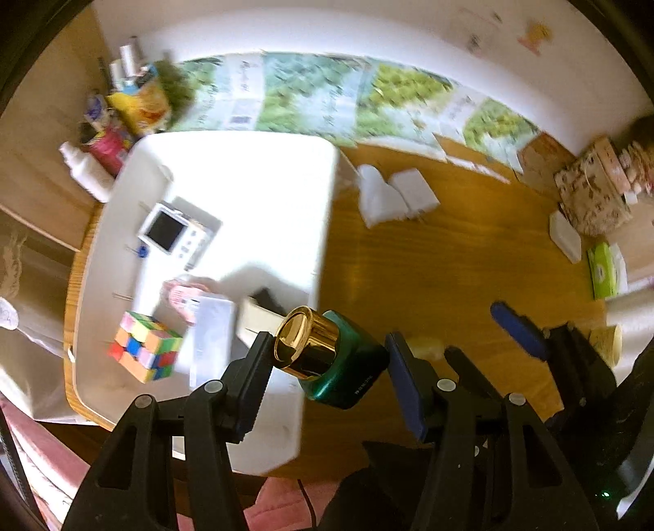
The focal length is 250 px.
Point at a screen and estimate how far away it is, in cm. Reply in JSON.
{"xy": [176, 235], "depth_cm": 24.5}
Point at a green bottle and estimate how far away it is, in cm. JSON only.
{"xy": [351, 367], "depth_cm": 9.8}
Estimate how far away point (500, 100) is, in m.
0.274
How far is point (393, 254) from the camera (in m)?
0.294
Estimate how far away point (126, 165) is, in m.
0.197
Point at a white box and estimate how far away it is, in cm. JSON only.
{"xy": [213, 334], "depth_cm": 19.0}
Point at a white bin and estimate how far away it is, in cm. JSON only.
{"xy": [254, 163], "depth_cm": 26.4}
